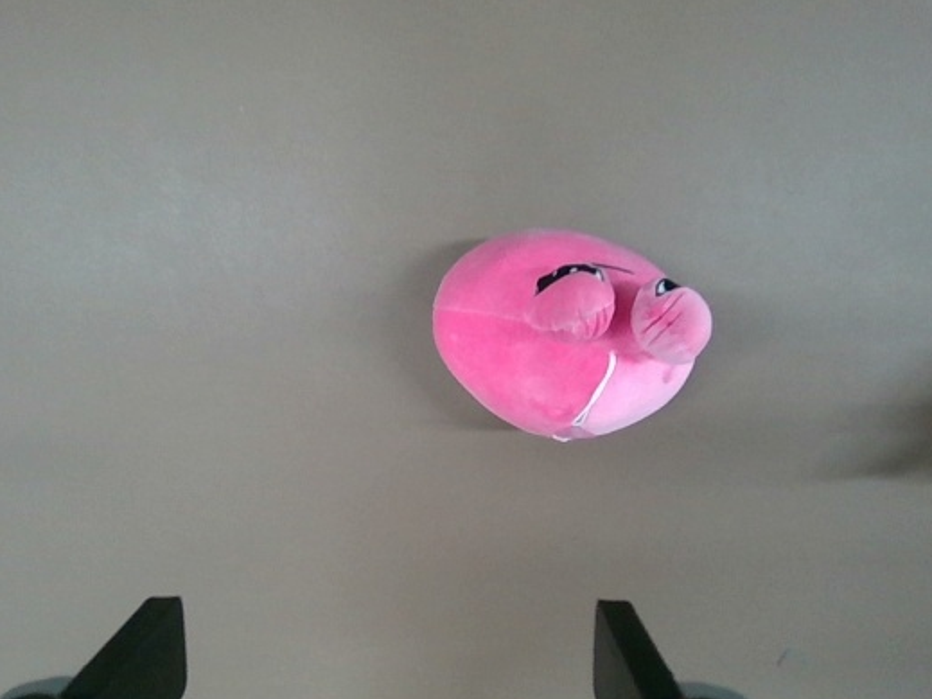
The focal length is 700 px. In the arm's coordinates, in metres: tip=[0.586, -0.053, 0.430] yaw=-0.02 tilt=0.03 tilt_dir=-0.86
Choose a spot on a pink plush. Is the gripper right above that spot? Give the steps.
Pink plush: at (564, 333)
Going straight down, the gripper lands at: (410, 395)
Error right in the image ~ 0.091 m
Error up in the image ~ 0.060 m
Image right, in the arm's axes = (cos(yaw), sin(yaw)) = (cos(-0.02), sin(-0.02)) = (1.000, -0.020)
Image up, in the arm's axes = (-sin(yaw), cos(yaw)) = (0.020, 1.000)
Move = error right * image right + error up * image up = 0.091 * (1.000, -0.020) + 0.060 * (0.020, 1.000) = (0.092, 0.058) m
New position = tip + move = (0.586, -0.053) + (0.092, 0.058) = (0.678, 0.005) m
Length of the move = sqrt(0.092**2 + 0.058**2) = 0.109 m
Lined up (within 0.02 m)? 0.109 >= 0.02, so no
